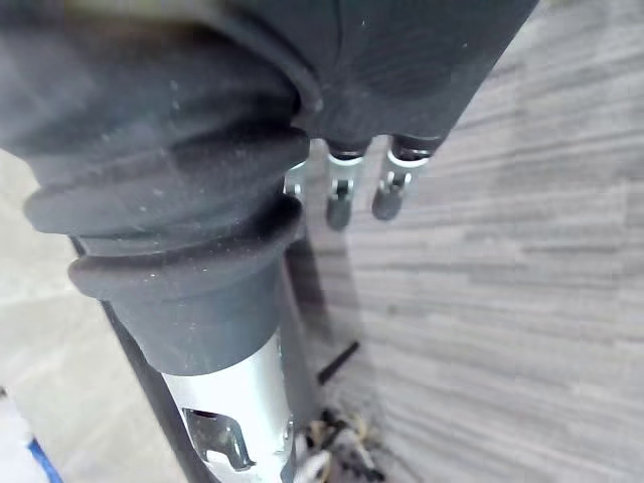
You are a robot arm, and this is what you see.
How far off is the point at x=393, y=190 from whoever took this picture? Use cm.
Approximately 14.2 cm
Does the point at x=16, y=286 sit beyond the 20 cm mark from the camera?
Yep
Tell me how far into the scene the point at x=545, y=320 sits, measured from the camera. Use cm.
Approximately 63.3 cm
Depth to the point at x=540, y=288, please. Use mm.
Approximately 614 mm
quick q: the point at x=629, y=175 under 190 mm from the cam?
Nope
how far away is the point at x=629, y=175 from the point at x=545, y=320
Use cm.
Approximately 31.0 cm
